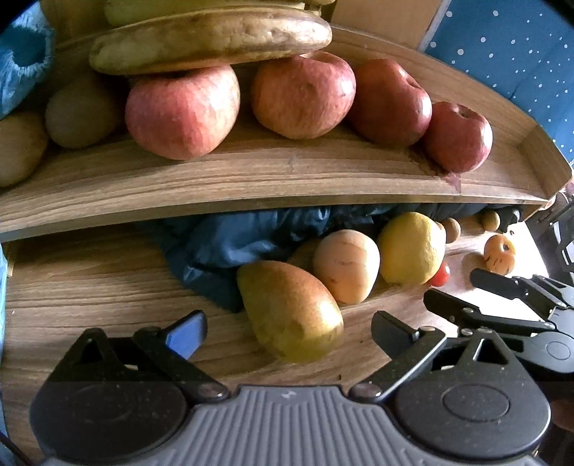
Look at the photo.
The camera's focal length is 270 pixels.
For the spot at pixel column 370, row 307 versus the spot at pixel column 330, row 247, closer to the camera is the spot at pixel column 330, row 247.
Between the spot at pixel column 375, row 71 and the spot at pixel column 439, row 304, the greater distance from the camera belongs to the spot at pixel column 439, row 304.
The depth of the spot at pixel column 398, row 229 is 184 millimeters.
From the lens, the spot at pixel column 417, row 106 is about 148 millimeters away.
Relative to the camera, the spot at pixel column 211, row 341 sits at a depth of 163 millimeters.
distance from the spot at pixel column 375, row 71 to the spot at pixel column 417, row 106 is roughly 37 millimeters
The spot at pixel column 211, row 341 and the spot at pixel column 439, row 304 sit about 165 millimeters from each other.
